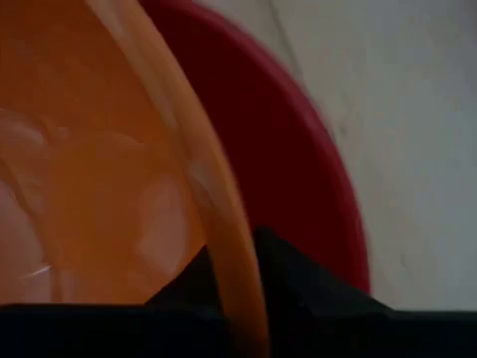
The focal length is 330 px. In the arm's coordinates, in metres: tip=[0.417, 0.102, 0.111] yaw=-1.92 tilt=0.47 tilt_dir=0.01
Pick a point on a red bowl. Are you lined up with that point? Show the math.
Red bowl: pixel (287, 170)
Spot straight below the gripper: (256, 220)
Offset right in the image ≈ 0.017 m
Offset up in the image ≈ 0.024 m
Image right, in the arm's axes = (cos(yaw), sin(yaw)) = (cos(-1.92), sin(-1.92)) = (-0.342, -0.940)
Image up, in the arm's axes = (-sin(yaw), cos(yaw)) = (0.940, -0.342)
Move = offset right × image right + offset up × image up = 0.017 × (-0.342, -0.940) + 0.024 × (0.940, -0.342) = (0.017, -0.024) m
New position = tip + move = (0.417, 0.102) + (0.017, -0.024) = (0.434, 0.078) m
Distance to move = √(0.017² + (-0.024)²) = 0.029 m
Lined up (within 0.02 m)? 0.029 ≥ 0.02, so no
